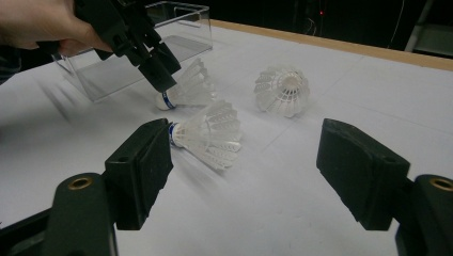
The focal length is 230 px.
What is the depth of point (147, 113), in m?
0.309
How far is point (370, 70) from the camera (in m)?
0.343
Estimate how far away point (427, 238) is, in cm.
5.3
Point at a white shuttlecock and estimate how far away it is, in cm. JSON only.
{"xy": [282, 90], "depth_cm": 26.5}
